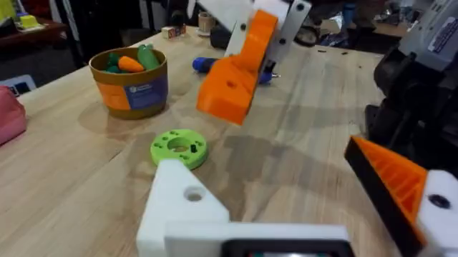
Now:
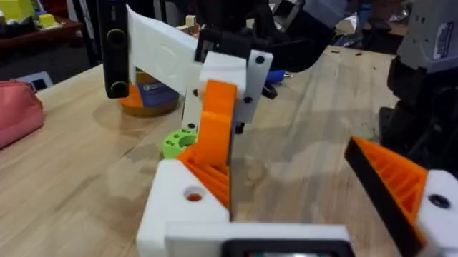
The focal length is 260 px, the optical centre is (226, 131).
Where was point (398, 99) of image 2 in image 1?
[384, 97]
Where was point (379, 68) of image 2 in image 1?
[365, 67]
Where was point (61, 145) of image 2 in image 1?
[46, 151]
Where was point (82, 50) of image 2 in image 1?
[67, 52]
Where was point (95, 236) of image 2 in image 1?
[82, 243]
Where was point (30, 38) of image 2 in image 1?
[10, 41]
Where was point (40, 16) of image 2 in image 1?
[21, 18]
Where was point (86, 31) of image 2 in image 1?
[71, 33]
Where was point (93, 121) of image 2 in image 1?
[78, 124]
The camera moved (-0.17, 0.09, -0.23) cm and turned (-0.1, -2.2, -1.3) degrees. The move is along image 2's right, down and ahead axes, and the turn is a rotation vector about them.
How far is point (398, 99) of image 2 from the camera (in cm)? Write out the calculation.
Match in image 1: (384, 97)
Lens distortion: small
Without the rotation = (384, 97) rotated by (0.1, 2.2, 1.3) degrees = (399, 99)
Parallax in x = 399 − 398 = 1 px, too small to triangulate
Estimated depth ≈ 59.9 cm
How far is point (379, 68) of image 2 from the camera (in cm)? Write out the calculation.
Match in image 1: (365, 67)
Lens distortion: small
Without the rotation = (365, 67) rotated by (0.1, 2.2, 1.3) degrees = (380, 68)
Parallax in x = 380 − 379 = 1 px, too small to triangulate
Estimated depth ≈ 74.0 cm
